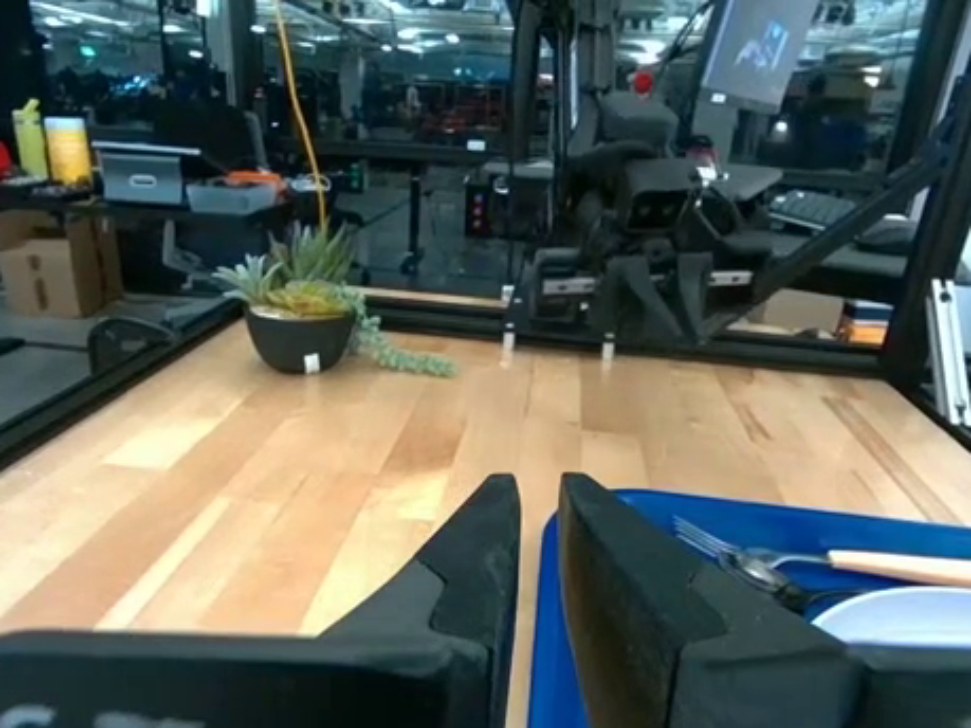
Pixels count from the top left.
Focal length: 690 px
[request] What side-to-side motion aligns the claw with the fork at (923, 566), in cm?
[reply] Right 25.5 centimetres.
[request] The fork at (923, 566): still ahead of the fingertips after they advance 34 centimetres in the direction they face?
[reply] No.
